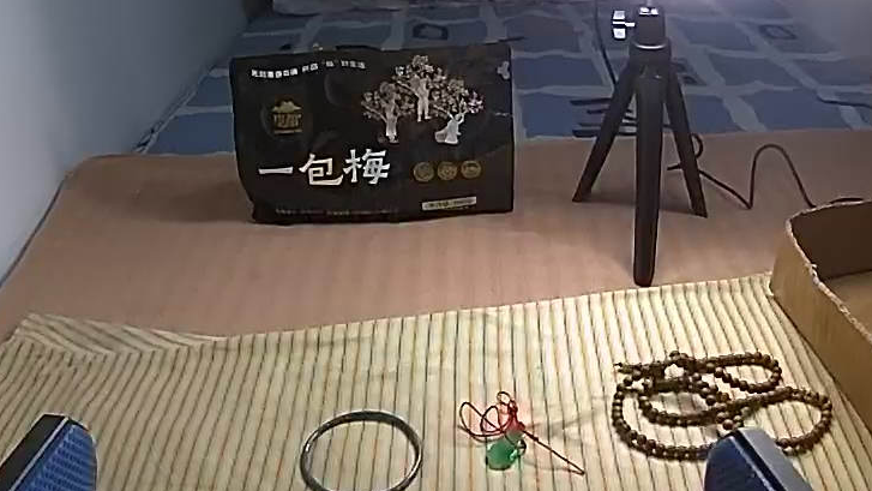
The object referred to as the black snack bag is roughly 232 mm long.
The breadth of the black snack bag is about 145 mm.
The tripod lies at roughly 521 mm from the camera.
